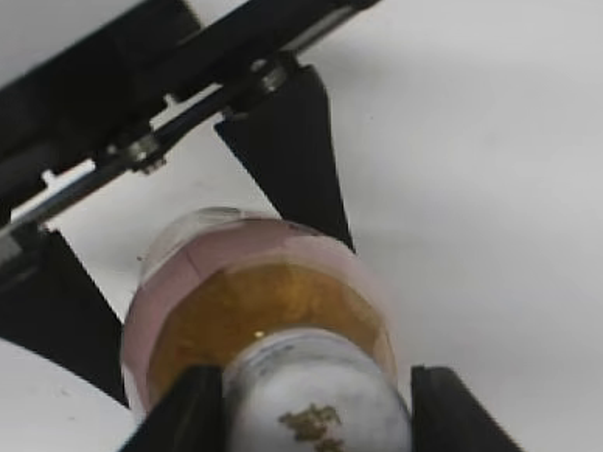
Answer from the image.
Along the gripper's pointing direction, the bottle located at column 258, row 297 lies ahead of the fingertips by 2.7 centimeters.
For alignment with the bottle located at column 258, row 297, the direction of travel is left.
